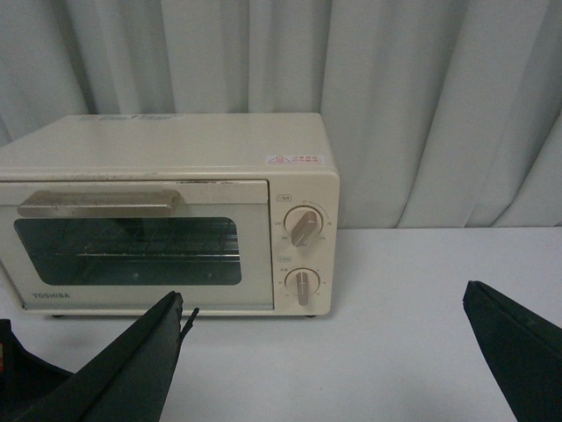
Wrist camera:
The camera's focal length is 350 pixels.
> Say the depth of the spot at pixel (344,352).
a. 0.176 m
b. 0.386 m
b
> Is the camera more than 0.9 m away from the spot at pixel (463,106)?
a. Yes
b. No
b
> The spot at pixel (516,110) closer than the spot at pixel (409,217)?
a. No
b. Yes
b
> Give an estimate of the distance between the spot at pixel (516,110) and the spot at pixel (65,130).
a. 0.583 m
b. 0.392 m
a
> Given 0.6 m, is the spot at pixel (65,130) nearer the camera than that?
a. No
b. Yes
b
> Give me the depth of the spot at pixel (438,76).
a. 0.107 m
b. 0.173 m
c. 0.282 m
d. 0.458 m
d
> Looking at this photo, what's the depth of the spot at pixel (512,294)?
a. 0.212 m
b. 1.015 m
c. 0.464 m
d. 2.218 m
c
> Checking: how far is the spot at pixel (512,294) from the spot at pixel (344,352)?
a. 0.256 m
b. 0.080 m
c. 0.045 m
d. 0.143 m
a
